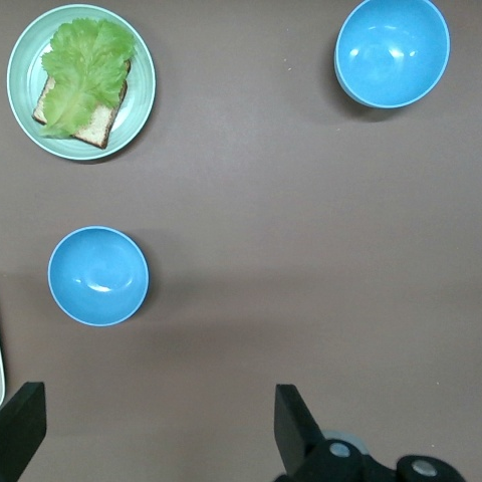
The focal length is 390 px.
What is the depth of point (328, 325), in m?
0.563
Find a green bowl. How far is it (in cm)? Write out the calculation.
Location: (26, 74)
Edges: (7, 82), (155, 82)
Size in pixels = 155 - 7 = 148 px
Real size ≈ 20.0 cm
Distance from the camera = focal length × real size / size in pixels = 390 × 20.0 / 148 = 52.7 cm
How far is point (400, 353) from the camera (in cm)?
56.3
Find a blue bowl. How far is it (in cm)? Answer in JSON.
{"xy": [392, 45], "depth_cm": 50.5}
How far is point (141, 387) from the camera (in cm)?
58.8
